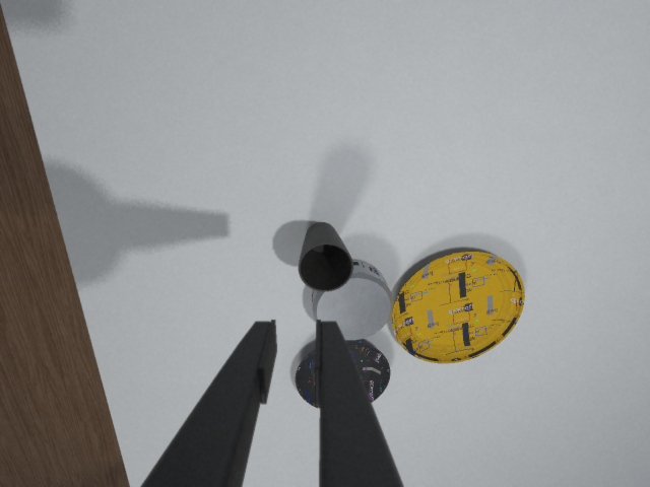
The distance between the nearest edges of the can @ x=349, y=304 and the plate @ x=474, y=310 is 7 millimeters.
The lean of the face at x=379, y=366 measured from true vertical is 51°.
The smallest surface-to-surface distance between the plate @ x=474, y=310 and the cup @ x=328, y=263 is 85 millimeters.
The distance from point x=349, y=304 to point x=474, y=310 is 162 millimeters.
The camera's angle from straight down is 24°.
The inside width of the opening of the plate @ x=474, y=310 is 147 millimeters.
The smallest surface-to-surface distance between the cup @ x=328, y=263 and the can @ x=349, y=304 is 13 millimeters.
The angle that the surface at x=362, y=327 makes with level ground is 0°.
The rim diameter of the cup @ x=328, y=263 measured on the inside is 44 millimeters.
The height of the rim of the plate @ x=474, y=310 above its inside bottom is 12 millimeters.
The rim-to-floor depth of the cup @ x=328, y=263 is 64 millimeters.
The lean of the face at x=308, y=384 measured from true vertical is 52°.
